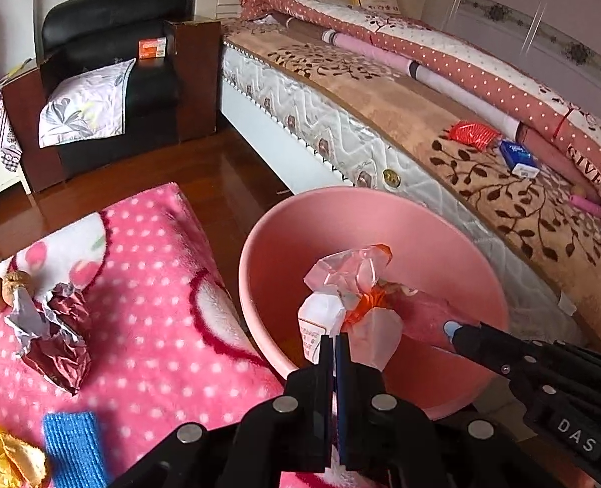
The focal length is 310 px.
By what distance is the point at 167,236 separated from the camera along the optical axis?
26.2 centimetres

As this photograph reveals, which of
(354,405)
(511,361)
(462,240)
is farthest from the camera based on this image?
(462,240)

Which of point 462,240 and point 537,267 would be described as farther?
point 537,267

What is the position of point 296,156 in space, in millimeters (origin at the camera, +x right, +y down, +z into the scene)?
(-15, -252, 865)

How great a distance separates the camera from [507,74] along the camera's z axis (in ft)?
1.58

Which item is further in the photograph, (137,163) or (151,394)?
(137,163)

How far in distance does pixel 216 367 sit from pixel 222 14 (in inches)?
71.72

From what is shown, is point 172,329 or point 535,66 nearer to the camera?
point 172,329

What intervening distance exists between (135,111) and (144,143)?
16.5cm

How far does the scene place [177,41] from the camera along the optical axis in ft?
3.03

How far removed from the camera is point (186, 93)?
3.641ft

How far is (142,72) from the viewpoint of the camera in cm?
99.2

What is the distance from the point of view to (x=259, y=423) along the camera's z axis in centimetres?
6.8

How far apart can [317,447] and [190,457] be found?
3.1 cm

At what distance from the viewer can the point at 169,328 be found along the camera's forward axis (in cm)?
20.9

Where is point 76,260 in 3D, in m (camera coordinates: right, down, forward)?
(-0.212, 0.011, 0.235)

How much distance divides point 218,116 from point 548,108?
1.28m

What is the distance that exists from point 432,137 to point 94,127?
3.750 ft

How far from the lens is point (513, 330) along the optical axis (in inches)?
16.27

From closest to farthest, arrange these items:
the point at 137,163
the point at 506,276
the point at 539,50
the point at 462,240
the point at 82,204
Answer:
the point at 462,240
the point at 506,276
the point at 82,204
the point at 137,163
the point at 539,50

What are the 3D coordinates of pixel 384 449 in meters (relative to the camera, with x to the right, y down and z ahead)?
(0.020, 0.051, 0.062)

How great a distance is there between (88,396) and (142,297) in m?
0.09

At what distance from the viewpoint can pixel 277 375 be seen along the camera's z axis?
19.7cm
